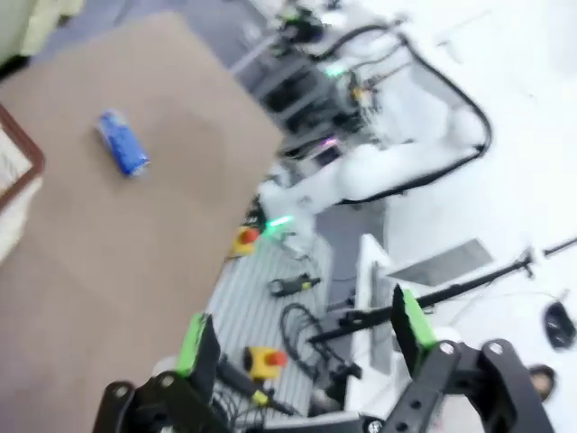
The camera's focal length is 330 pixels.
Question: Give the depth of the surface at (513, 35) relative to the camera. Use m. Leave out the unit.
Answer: 3.01

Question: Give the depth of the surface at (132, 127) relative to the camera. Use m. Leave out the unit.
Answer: 0.62

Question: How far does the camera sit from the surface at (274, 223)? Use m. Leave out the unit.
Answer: 1.03

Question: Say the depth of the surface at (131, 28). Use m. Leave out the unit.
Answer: 0.70

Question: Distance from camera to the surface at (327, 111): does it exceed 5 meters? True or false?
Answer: false

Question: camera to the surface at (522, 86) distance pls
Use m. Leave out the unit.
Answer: 3.43

